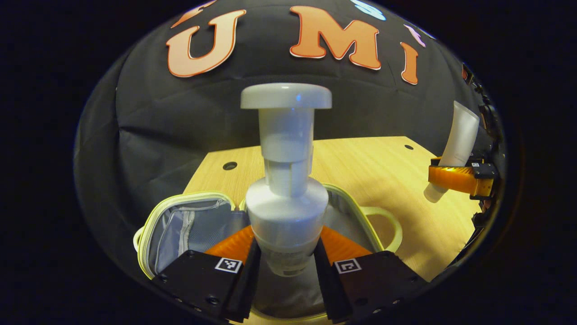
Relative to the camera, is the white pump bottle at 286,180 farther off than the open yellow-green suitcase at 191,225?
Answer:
Nope.
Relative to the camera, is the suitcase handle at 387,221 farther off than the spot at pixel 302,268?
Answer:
Yep.
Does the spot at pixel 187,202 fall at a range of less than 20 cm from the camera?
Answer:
Nope.
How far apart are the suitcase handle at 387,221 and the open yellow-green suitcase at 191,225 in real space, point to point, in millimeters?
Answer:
Straight line: 460 mm.
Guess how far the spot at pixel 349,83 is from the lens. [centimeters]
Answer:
It's about 44.3 cm away.
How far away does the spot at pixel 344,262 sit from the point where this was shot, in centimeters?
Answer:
Depth: 6.3 cm.
